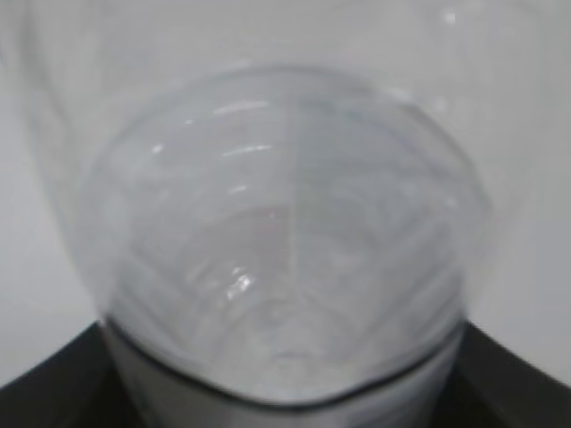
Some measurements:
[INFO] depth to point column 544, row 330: 0.342 meters.
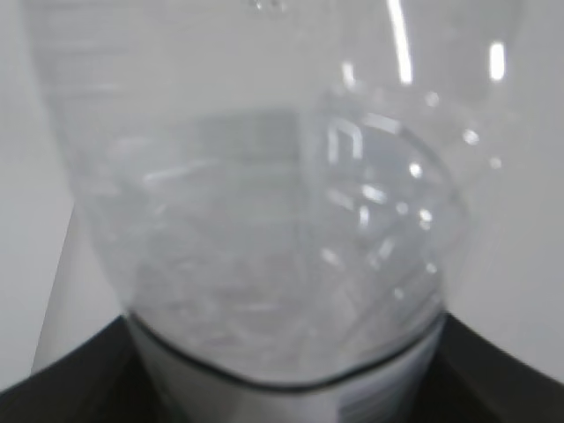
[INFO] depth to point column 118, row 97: 0.333 meters.
